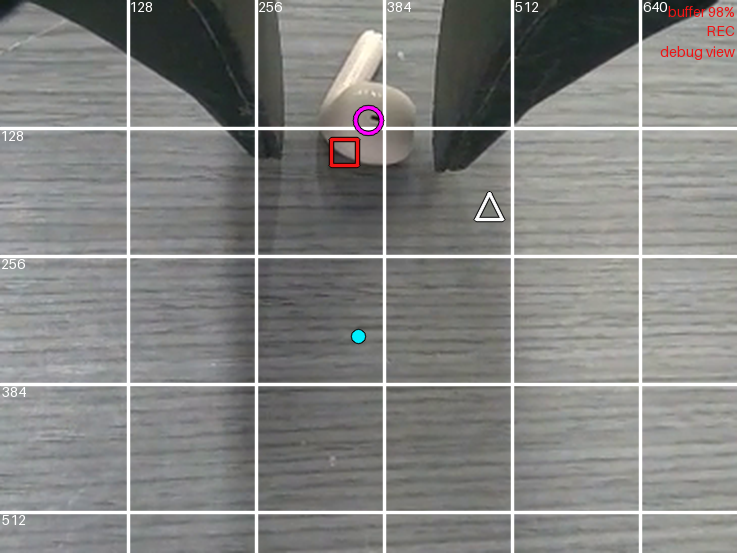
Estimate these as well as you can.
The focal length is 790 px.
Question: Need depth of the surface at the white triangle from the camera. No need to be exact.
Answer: Its depth is about 15 centimeters.

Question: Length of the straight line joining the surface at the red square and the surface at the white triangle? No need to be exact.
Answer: approx 3 centimeters

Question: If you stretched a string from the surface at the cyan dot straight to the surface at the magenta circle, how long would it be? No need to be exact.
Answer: Roughly 4 centimeters in a straight line.

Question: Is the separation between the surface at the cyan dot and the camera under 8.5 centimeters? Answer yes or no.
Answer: no

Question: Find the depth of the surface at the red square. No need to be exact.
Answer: 15 centimeters or so.

